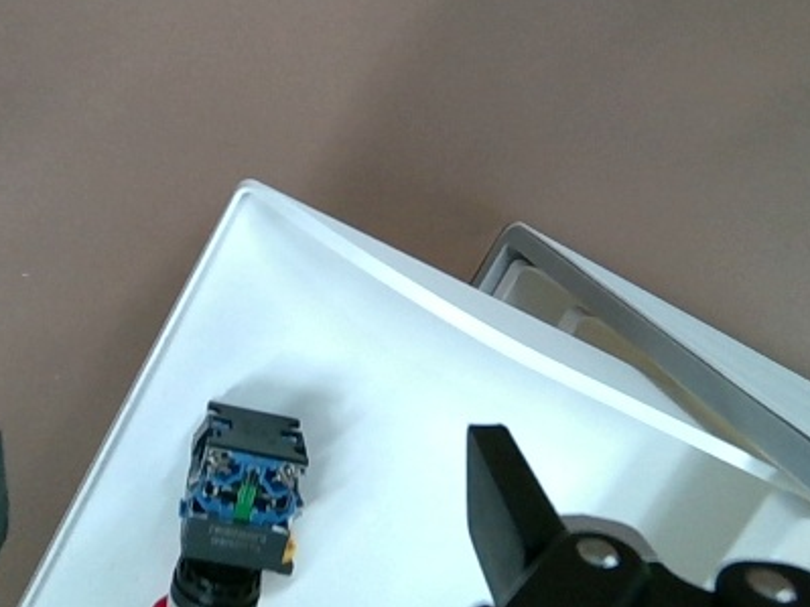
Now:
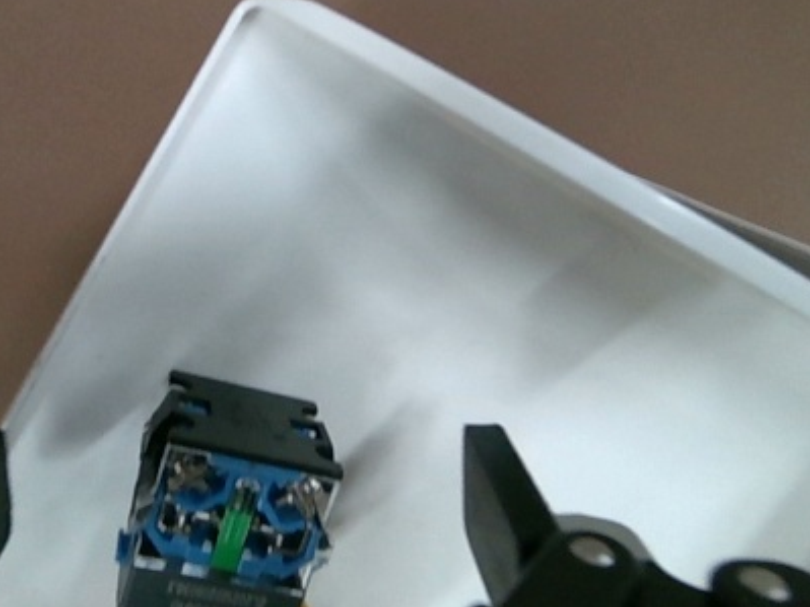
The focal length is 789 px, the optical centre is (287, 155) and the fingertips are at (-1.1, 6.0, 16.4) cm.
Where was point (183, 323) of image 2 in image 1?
[220, 372]
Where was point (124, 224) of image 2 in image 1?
[182, 315]
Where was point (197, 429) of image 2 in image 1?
[223, 437]
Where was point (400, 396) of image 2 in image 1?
[354, 414]
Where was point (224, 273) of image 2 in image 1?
[240, 343]
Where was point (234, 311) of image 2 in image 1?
[249, 364]
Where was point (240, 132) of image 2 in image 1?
[246, 262]
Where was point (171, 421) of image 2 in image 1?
[208, 433]
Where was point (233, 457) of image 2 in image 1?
[244, 453]
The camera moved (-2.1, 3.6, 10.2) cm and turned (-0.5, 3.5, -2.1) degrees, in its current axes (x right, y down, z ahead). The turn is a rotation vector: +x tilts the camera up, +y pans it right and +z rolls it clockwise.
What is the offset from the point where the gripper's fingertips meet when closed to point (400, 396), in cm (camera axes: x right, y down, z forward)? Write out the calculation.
Same point in image 1: (354, 414)
Lens distortion: small
Without the rotation = (354, 414) rotated by (0.5, -3.5, 2.1) degrees = (296, 407)
Shift in x = 296 − 400 = -104 px
Pixels from centre = 296 − 287 = 9 px
Depth = (focal length × move right − pixels from centre × move ahead) / shift = (789 × (-2.1) − 9 × 10.2) / (-104) = (-1656.9 − 91.8) / (-104) = -1748.7 / (-104) = 16.8 cm
Right of the camera = (x − centre x) × depth / focal length = (400 − 287) × 16.8 / 789 = 2.4 cm
Down from the camera = (y − centre y) × depth / focal length = (396 − 155) × 16.8 / 789 = 5.1 cm
From the fingertips = (right, down, depth) − fingertips = (2.4, 5.1, 16.8) − (-1.1, 6.0, 16.4) = (3.5, -0.9, 0.4) cm
Between the fingers? maybe
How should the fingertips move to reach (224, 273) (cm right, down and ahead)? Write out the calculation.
Same point in image 1: (240, 343)
Lens distortion: too large to triangulate
Estimated depth ≈ 15.3 cm
Right of the camera = (x − centre x) × depth / focal length = (224 − 287) × 15.3 / 789 = -1.2 cm
Down from the camera = (y − centre y) × depth / focal length = (273 − 155) × 15.3 / 789 = 2.3 cm
From the fingertips = (right, down, depth) − fingertips = (-1.2, 2.3, 15.3) − (-1.1, 6.0, 16.4) = (-0.1, -3.7, -1.1) cm
Between the fingers? no
